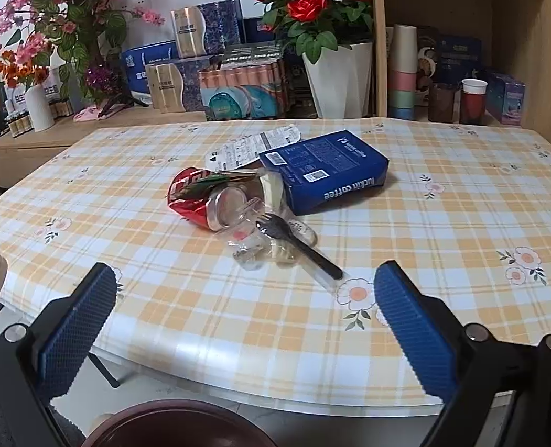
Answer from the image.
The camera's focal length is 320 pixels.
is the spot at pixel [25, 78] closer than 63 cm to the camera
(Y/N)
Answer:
N
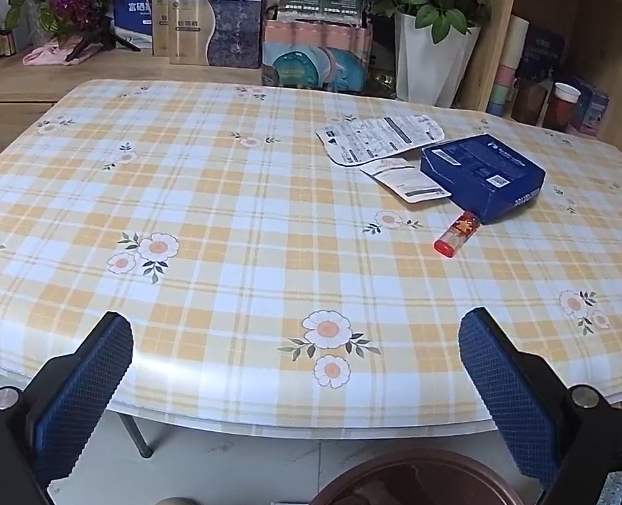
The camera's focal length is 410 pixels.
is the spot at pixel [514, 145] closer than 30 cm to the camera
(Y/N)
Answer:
N
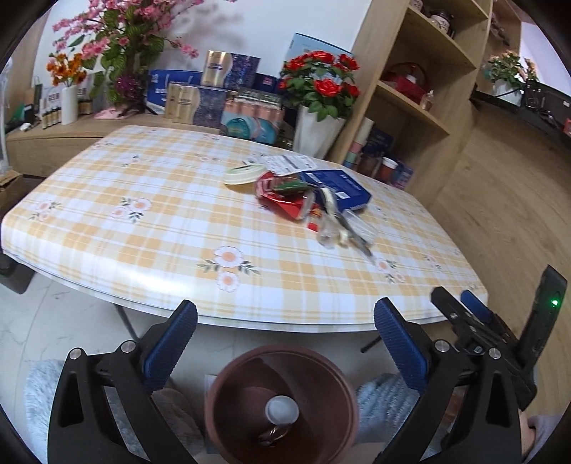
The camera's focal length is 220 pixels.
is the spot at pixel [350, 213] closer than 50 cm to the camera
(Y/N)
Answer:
Y
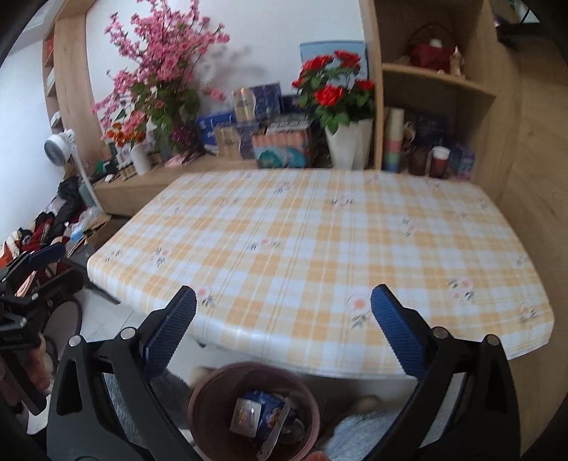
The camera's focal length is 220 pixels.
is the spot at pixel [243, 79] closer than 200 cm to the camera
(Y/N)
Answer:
Y
